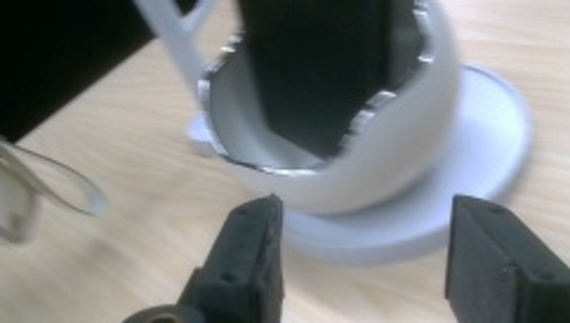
Question: Between the bowl at (387, 156) and the spot at (203, 166), how far is it? Answer in a sentence.
Answer: Taking depth into account, the spot at (203, 166) and the bowl at (387, 156) are 19.5 cm apart.

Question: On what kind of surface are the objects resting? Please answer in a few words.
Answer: A light wood-grain surface.

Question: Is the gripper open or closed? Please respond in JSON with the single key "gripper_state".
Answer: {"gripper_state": "open"}

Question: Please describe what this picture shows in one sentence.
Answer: A blurry close-up shows a pale, rounded container with a wavy, shiny rim and a dark object inside it, beside a pale round base, with two dark gripper fingers in the foreground.

